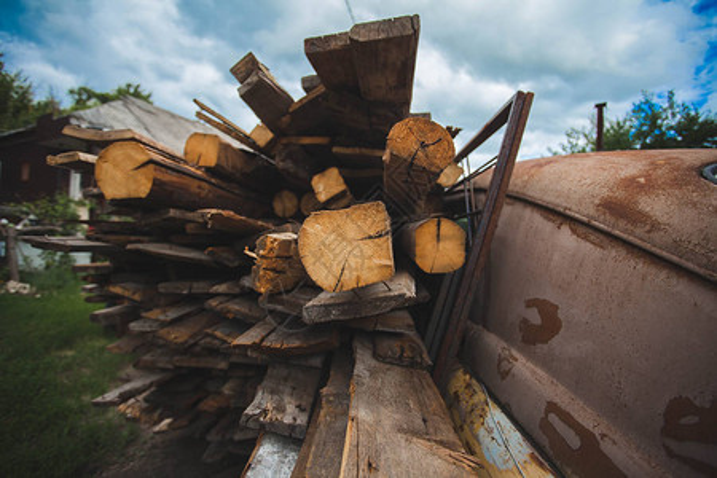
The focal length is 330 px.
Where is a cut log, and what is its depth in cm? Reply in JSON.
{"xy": [168, 182], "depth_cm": 105.6}
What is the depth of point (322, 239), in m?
0.698
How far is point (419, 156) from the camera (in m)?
0.809
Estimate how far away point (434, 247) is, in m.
0.864
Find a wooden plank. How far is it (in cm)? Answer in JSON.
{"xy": [115, 137], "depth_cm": 108.1}
